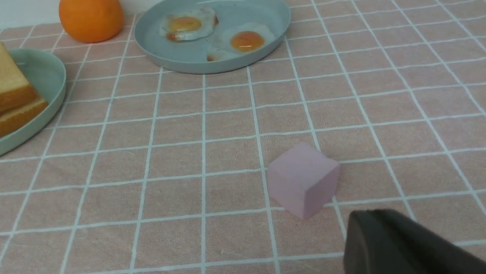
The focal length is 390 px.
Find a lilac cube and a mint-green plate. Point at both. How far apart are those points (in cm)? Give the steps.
Lilac cube: at (303, 172), depth ≈ 26.1 cm
Mint-green plate: at (40, 65), depth ≈ 45.3 cm
Difference in the image plane ≈ 28.4 cm
Depth difference = 45.3 - 26.1 = 19.2 cm
Straight-line distance = √(difference in the image plane² + depth difference²) = √(28.4² + 19.2²) = 34.3 cm
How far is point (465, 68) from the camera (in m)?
0.382
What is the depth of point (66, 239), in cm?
28.6
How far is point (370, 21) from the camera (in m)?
0.467
